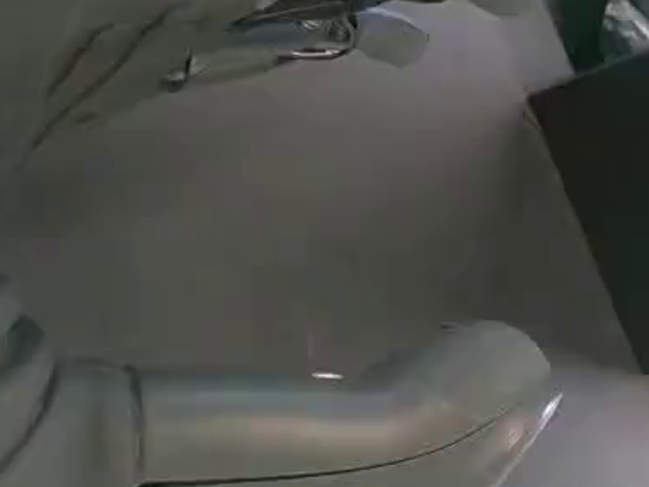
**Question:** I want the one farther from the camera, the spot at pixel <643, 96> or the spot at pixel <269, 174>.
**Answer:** the spot at pixel <643, 96>

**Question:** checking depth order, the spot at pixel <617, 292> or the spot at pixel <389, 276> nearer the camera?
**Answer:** the spot at pixel <389, 276>

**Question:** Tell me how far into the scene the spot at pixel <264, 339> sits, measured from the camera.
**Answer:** 23.4 cm

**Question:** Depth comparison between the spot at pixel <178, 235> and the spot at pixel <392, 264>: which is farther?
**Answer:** the spot at pixel <392, 264>

